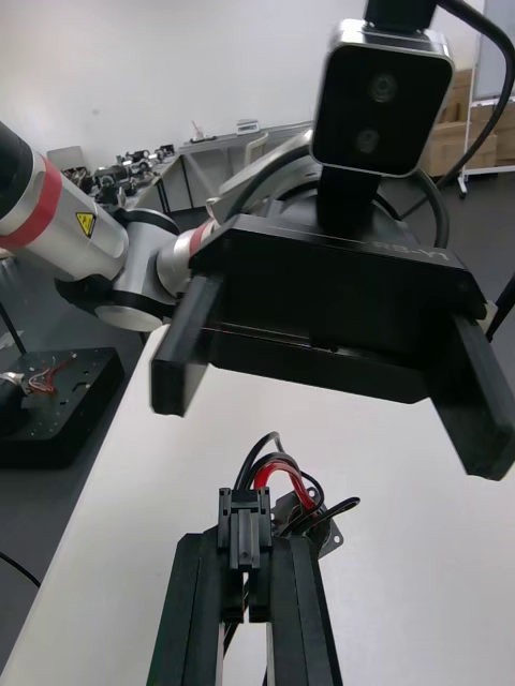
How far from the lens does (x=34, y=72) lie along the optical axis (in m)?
3.934

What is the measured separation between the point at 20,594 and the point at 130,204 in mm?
2243

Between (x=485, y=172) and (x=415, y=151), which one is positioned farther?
(x=485, y=172)

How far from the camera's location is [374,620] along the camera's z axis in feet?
1.567

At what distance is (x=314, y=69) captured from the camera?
3933 mm

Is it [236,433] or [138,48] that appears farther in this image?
[138,48]

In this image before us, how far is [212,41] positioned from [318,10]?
969mm

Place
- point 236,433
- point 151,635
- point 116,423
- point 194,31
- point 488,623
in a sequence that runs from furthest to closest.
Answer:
point 194,31 > point 116,423 > point 236,433 > point 151,635 > point 488,623

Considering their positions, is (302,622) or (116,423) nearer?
(302,622)

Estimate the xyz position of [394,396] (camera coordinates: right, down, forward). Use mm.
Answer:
(63, 23, 187)

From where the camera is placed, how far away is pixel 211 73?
394.4 centimetres

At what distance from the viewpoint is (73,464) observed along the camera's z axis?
180.5 centimetres

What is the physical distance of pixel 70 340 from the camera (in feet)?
9.043

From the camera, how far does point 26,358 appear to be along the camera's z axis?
2252 millimetres

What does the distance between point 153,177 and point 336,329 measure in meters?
3.487

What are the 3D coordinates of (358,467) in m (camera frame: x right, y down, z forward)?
(0.169, 0.196, 0.665)

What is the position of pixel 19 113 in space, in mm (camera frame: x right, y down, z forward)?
(-2282, -2280, 4105)

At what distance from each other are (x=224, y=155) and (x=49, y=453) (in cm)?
367.5

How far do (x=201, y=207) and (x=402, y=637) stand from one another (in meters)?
4.692

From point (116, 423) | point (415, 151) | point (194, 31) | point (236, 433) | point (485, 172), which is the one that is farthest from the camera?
point (485, 172)

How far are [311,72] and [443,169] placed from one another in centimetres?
164.1

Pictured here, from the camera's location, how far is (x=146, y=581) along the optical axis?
1.835ft

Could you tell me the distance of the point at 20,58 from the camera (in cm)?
388.5
